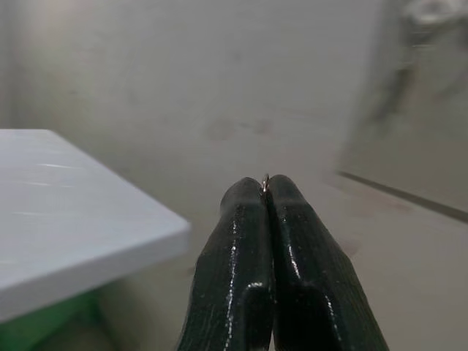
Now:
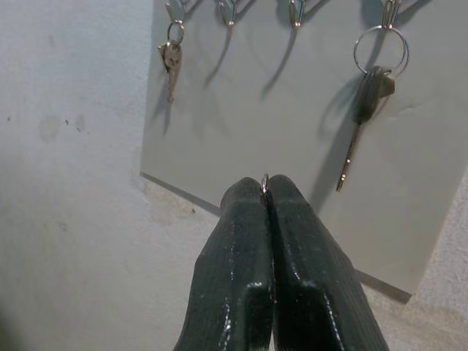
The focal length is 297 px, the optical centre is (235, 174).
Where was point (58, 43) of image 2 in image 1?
[245, 57]
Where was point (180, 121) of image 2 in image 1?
[404, 129]
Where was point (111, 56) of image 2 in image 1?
[315, 70]
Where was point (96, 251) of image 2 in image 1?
hidden
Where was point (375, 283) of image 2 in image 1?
out of view
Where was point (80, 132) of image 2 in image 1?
[261, 135]
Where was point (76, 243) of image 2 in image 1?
hidden
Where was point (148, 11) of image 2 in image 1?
[373, 32]
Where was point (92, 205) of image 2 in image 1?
hidden
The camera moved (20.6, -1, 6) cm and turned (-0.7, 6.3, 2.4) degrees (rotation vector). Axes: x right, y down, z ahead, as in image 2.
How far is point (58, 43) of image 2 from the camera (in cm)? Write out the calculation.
Match in image 1: (245, 57)
Lens distortion: small
Corrected for the turn = (245, 57) rotated by (0.7, -6.3, -2.4) degrees = (207, 53)
Shift in x = 207 - 58 = 149 px
Pixels from centre = 207 - 235 = -28 px
Depth = (focal length * move right - pixels from centre * move ahead) / shift = (297 * 20.6 - (-28) * 6) / 149 = (6118.2 - (-168)) / 149 = 6286.2 / 149 = 42.2 cm
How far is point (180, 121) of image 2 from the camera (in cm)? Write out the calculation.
Match in image 1: (404, 129)
Lens distortion: small
Corrected for the turn = (404, 129) rotated by (0.7, -6.3, -2.4) degrees = (361, 122)
Shift in x = 361 - 180 = 181 px
Pixels from centre = 361 - 235 = 126 px
Depth = (focal length * move right - pixels from centre * move ahead) / shift = (297 * 20.6 - 126 * 6) / 181 = (6118.2 - 756) / 181 = 5362.2 / 181 = 29.6 cm
